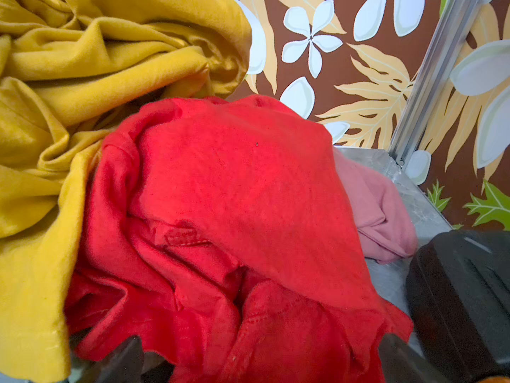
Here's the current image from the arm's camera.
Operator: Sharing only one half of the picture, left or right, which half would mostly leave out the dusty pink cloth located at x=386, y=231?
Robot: left
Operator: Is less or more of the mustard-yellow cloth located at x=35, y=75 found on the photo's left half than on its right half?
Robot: more
